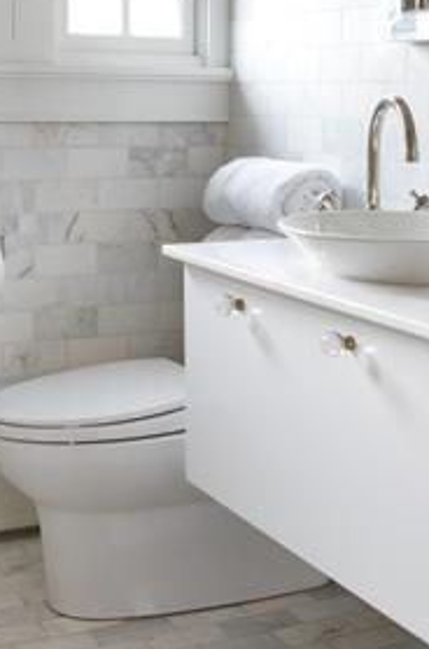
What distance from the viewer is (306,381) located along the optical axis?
2172 mm

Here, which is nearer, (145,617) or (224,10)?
(145,617)

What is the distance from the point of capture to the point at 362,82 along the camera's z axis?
113 inches

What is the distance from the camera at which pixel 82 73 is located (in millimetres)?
3289

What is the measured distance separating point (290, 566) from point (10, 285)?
40.5 inches

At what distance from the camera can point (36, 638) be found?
284cm

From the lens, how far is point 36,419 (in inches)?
108

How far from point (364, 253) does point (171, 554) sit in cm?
113

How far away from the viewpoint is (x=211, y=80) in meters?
3.48

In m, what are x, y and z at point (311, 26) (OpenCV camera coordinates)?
(0.24, -0.75, 3.08)

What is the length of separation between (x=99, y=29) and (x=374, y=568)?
1.92m

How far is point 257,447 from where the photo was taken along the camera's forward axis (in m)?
2.36

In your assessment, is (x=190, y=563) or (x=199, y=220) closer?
(x=190, y=563)

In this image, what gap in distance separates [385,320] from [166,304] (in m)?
1.72

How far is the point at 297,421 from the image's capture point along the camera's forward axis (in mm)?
2210

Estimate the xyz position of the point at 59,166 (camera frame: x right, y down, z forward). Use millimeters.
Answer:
(-418, -423, 3356)

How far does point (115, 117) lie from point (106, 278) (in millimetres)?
443

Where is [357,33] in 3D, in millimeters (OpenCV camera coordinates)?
(337, -679, 2877)

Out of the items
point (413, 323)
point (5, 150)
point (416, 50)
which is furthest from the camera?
point (5, 150)

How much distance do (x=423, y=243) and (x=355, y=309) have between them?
0.52ft

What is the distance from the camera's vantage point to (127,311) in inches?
138

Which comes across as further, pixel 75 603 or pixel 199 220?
pixel 199 220

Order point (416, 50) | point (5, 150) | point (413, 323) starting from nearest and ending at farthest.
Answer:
point (413, 323) < point (416, 50) < point (5, 150)
